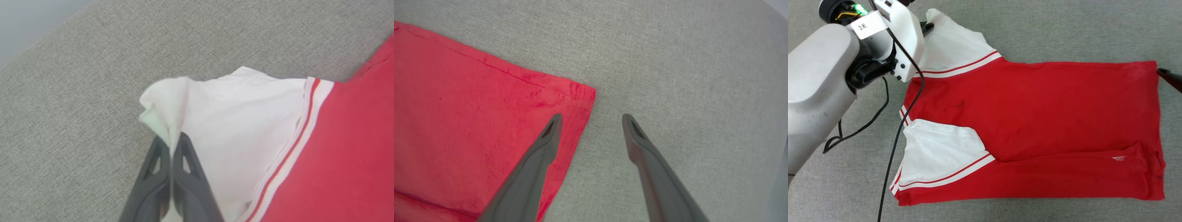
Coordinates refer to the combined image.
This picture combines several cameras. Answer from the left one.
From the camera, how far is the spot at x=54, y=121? 201 mm
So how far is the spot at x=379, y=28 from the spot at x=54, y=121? 291 mm
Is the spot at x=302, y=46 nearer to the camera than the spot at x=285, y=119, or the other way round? the spot at x=285, y=119
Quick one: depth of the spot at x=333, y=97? 205 mm
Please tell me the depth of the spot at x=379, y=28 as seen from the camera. 229 mm
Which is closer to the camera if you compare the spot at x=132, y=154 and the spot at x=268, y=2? the spot at x=132, y=154
